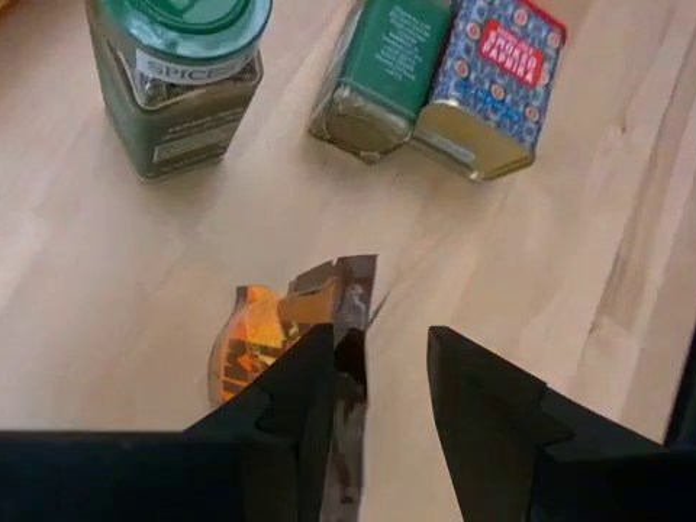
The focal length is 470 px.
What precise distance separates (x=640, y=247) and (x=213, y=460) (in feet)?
1.248

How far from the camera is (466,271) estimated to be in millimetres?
282

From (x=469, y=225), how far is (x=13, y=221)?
0.768 ft

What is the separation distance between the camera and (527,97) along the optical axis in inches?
9.78

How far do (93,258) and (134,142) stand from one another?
59 mm

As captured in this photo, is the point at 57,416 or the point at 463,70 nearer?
the point at 57,416

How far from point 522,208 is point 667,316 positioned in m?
0.147

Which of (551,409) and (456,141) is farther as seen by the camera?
(456,141)

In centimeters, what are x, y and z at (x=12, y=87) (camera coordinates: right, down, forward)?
(-14.6, -7.5, 19.7)

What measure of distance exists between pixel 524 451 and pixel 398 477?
0.209 metres

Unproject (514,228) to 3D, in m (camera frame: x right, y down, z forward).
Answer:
(0.104, -0.020, 0.299)

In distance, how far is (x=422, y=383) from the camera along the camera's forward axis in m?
0.263

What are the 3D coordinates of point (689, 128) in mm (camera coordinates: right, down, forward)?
(269, -105, 381)

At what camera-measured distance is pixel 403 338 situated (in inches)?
10.27

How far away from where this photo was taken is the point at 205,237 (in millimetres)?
223

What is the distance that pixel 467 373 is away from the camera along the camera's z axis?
0.262ft

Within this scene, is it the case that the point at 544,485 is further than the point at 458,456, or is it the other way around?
the point at 458,456

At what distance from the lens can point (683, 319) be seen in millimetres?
354

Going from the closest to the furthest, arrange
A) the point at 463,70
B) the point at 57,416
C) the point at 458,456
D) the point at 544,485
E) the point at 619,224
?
the point at 544,485
the point at 458,456
the point at 57,416
the point at 463,70
the point at 619,224

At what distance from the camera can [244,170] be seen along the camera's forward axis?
234 mm

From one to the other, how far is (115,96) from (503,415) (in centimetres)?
16.3

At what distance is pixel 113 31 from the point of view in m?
0.117

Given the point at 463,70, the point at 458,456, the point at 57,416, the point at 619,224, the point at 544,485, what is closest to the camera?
the point at 544,485
